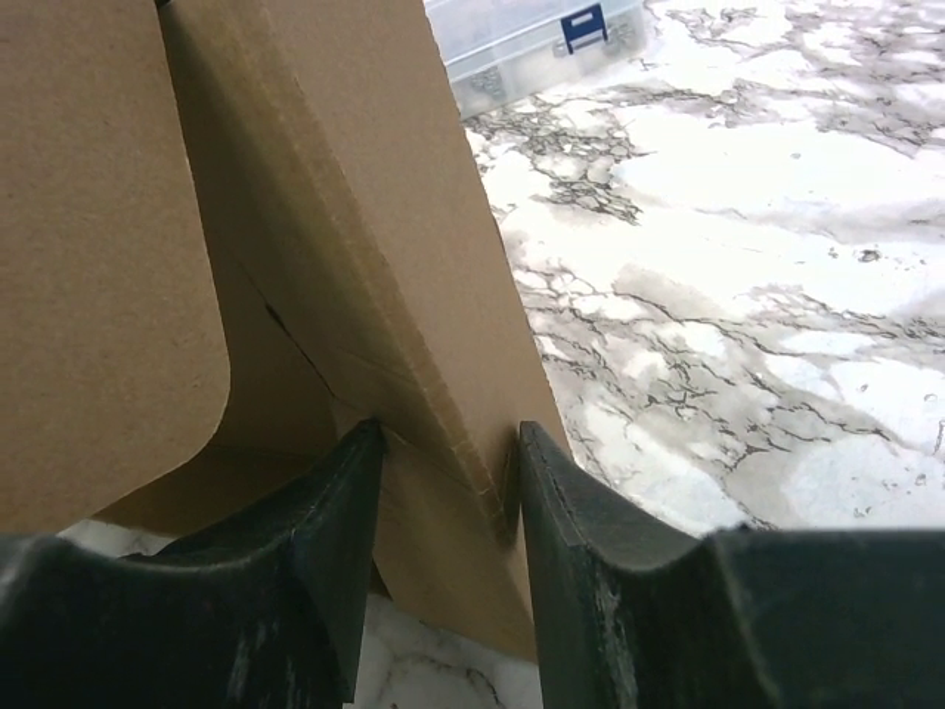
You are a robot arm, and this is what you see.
Q: Test item: indicate whether the cardboard seen at x=340, y=191 is located left or right of the gripper.
A: Left
Q: distance gripper fingertips→the box seen at x=507, y=50?
A: 0.332 metres
Q: Estimate how far from the lens the cardboard seen at x=340, y=191 is.
A: 0.099 metres
